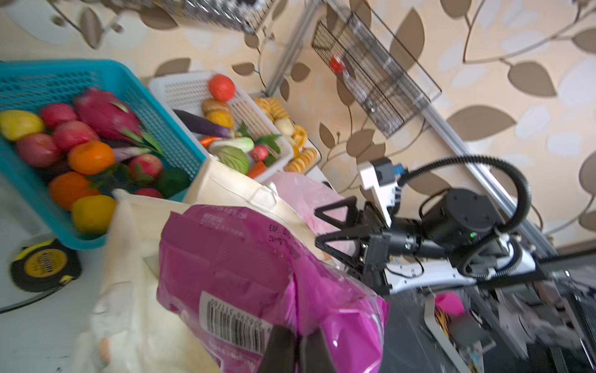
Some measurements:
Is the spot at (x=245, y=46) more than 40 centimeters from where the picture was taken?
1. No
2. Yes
2
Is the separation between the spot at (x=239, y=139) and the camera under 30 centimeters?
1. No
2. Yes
1
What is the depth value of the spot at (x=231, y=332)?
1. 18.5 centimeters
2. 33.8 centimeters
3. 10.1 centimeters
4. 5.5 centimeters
3
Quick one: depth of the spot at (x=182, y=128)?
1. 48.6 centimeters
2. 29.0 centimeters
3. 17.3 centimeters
1
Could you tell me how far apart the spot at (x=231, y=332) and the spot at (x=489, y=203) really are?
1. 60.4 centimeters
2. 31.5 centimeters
2
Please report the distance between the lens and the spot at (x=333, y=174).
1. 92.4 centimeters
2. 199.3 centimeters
1
